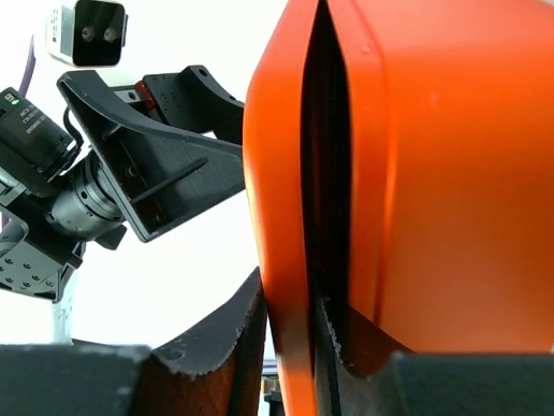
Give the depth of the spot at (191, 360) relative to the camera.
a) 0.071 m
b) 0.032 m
a
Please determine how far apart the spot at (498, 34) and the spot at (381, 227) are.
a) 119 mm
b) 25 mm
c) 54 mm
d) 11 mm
c
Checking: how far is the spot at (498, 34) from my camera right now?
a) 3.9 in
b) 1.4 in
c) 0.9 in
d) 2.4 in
a
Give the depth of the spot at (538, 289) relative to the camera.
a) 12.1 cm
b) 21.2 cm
a
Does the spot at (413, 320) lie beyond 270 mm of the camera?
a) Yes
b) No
b
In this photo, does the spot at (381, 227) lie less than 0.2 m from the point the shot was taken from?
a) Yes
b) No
a
